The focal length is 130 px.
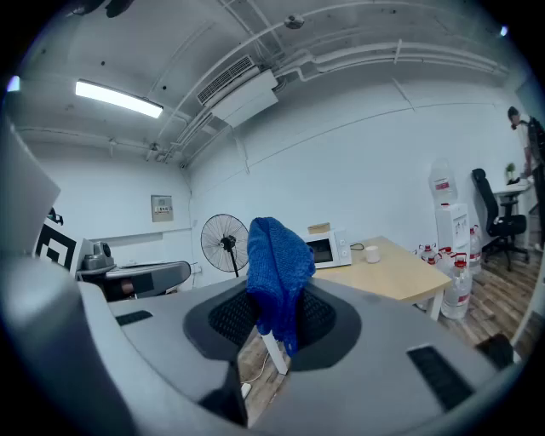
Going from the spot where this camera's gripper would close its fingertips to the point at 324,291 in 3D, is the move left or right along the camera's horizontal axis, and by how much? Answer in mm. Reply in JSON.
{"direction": "right", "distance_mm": 38}

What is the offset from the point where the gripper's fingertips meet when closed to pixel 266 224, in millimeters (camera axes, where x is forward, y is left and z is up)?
(3, -1, 45)

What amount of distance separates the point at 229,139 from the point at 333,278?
107.24 inches

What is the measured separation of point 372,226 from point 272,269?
1.655m

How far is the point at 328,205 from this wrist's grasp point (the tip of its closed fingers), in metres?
1.567

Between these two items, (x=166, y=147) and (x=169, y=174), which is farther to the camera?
(x=169, y=174)

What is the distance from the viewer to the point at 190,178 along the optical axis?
292.3 cm

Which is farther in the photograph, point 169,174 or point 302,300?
point 169,174

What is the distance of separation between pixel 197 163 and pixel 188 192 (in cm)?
78.1

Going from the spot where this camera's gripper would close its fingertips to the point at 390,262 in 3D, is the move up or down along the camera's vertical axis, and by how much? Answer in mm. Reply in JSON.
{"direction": "down", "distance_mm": 245}

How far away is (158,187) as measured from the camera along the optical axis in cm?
227.9

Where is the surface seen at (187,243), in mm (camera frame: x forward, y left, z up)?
(2678, 2048, -698)

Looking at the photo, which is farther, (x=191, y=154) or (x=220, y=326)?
(x=191, y=154)

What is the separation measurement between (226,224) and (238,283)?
1.780 meters

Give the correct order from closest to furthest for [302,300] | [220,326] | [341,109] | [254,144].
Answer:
1. [220,326]
2. [302,300]
3. [341,109]
4. [254,144]

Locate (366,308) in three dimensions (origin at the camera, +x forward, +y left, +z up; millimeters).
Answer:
(50, -48, -49)

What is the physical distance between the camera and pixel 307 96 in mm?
1564

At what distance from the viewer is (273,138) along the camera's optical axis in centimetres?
184.6

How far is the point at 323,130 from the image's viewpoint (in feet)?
4.942

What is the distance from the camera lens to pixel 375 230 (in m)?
1.272

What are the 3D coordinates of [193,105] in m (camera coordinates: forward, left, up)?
(1.632, 1.414, 1.916)

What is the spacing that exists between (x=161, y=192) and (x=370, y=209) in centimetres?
380.0

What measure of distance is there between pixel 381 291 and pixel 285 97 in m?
2.669

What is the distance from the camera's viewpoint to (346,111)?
1.344 m

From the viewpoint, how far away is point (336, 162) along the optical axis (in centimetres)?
145.2

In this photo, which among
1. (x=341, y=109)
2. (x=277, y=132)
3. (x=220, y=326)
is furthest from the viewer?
(x=277, y=132)

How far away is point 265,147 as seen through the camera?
1918mm
